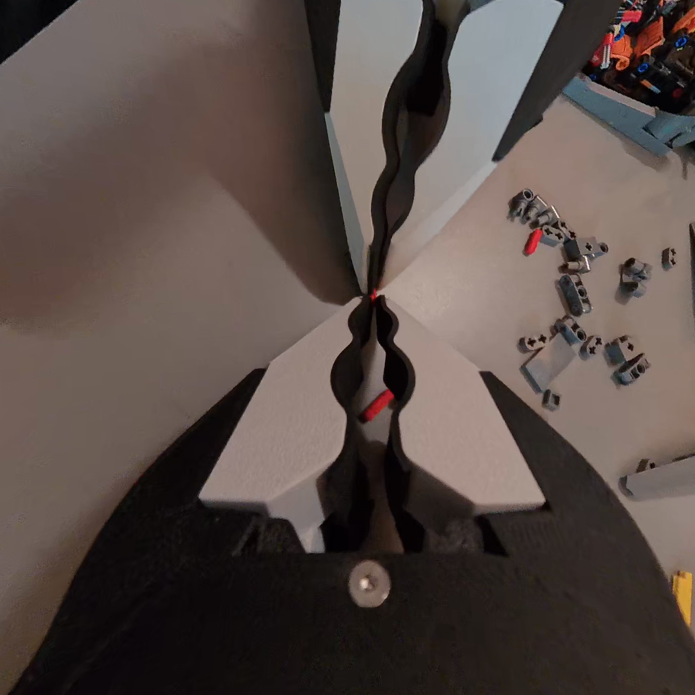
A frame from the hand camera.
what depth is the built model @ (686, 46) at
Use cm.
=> Roughly 20.9 cm
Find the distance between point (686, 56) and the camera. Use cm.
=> Roughly 21.0 cm
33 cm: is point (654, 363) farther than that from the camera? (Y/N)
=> N
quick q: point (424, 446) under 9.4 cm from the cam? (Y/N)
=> Y
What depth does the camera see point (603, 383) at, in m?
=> Roughly 0.183 m
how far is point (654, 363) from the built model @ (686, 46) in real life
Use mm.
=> Roughly 208 mm
